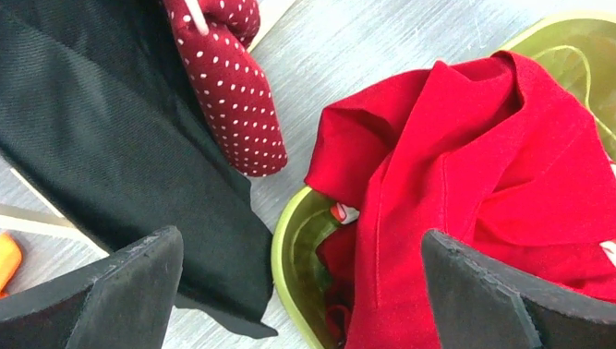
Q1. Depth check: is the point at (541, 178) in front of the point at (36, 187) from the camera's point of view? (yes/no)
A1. no

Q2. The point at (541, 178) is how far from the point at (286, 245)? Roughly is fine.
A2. 215 millimeters

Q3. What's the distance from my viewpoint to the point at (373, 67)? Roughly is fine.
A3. 532 millimeters

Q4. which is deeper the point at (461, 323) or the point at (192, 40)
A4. the point at (192, 40)

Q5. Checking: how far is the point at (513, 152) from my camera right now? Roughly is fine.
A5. 250 millimeters

